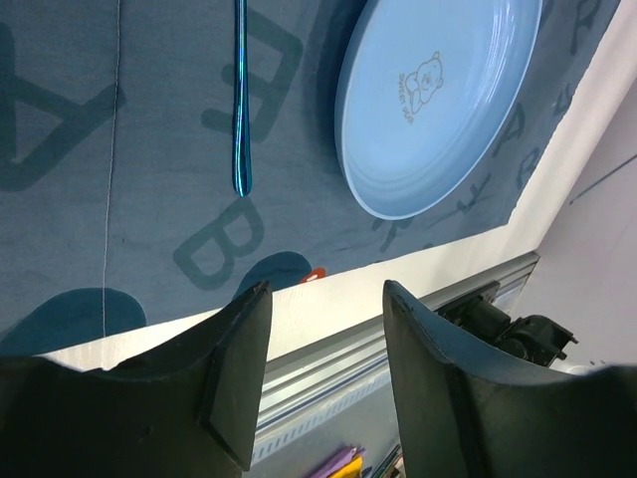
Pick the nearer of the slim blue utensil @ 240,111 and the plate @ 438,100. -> the slim blue utensil
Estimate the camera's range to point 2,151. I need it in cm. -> 14.2 centimeters
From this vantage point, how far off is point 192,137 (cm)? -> 18.7 centimeters
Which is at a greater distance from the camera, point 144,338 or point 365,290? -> point 365,290
